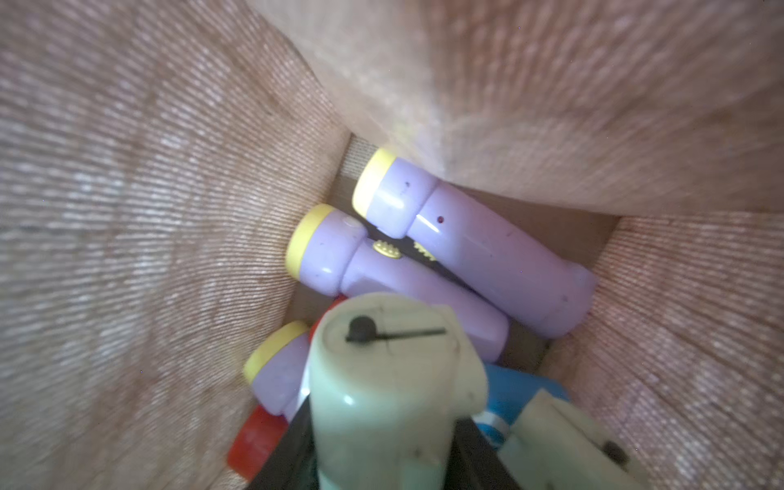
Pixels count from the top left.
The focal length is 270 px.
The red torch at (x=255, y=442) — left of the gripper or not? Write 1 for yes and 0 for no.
1
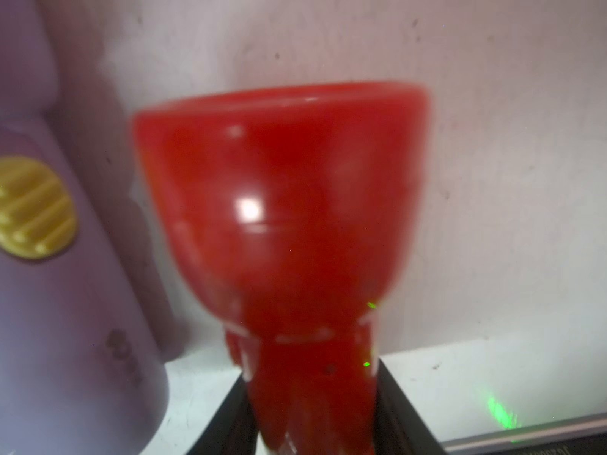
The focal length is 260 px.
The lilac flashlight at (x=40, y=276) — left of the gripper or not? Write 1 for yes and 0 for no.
1
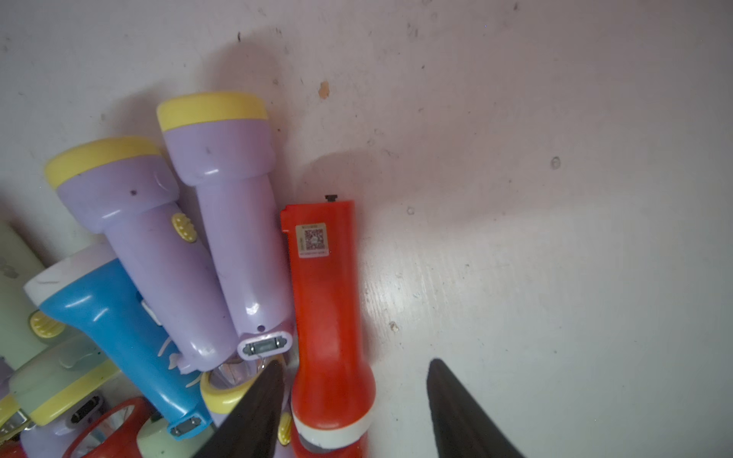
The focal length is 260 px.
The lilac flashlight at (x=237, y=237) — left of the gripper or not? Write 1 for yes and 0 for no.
1
